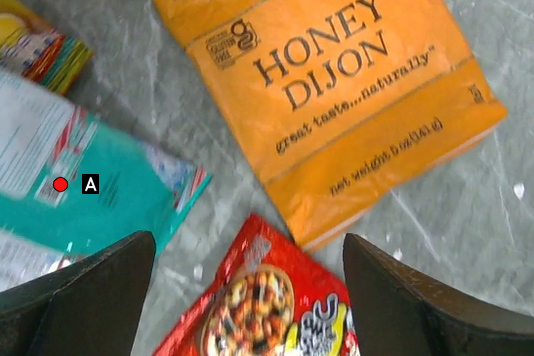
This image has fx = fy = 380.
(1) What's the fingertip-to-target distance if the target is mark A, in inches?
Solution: 5.1
